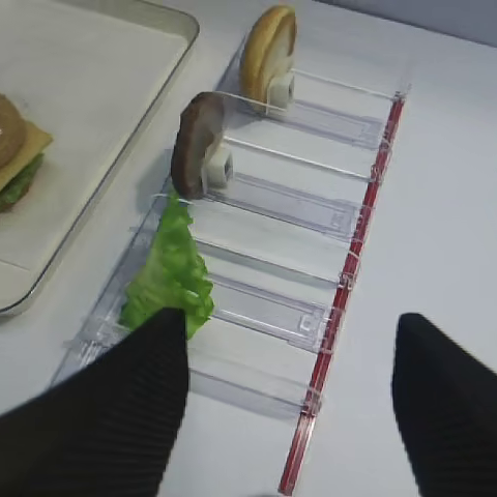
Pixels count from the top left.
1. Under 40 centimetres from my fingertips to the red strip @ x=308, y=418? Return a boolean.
true
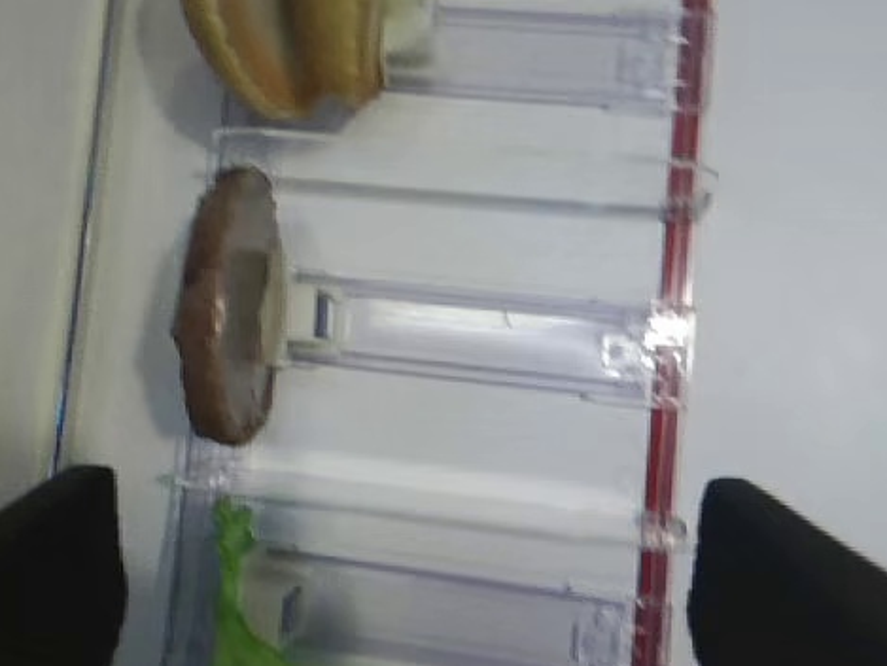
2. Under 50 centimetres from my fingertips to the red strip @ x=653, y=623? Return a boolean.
true
